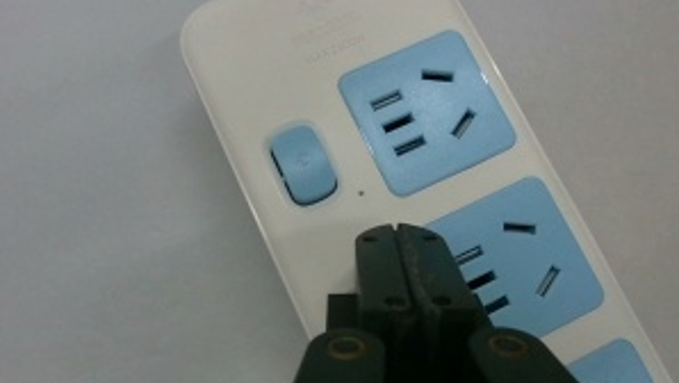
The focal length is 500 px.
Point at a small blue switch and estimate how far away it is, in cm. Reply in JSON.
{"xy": [301, 165], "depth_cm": 11.6}
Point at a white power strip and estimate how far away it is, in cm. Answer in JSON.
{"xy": [408, 174], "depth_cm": 11.7}
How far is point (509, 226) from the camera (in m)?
0.117
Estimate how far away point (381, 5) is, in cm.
12.6
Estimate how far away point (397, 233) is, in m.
0.106
